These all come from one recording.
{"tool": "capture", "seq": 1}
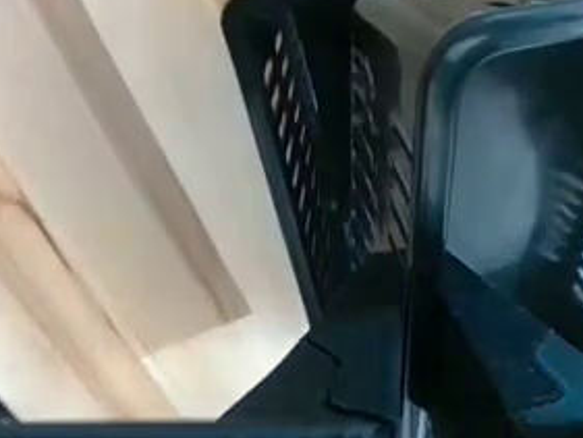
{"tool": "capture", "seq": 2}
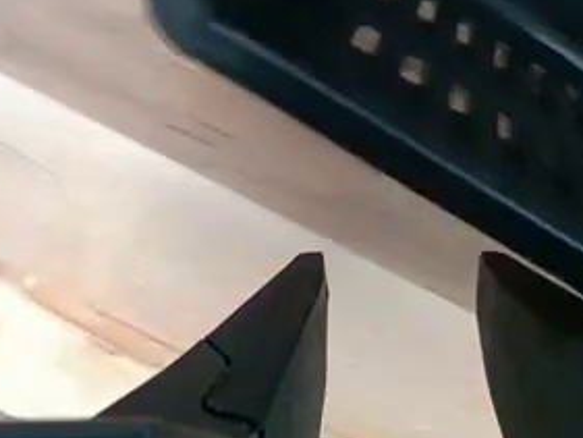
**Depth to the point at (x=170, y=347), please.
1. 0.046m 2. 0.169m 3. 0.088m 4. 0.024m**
2

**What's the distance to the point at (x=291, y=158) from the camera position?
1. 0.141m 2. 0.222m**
1

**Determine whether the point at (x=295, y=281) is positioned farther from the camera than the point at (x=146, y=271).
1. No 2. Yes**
1

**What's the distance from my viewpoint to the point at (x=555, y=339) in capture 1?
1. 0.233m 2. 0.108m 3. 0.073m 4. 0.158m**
3

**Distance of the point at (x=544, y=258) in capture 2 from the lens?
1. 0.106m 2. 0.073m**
2

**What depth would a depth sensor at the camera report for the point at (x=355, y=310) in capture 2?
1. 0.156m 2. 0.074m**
1

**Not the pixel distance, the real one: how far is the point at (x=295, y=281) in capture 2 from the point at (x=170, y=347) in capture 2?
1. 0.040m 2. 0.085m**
2

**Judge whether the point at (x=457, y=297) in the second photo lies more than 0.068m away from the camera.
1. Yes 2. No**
1

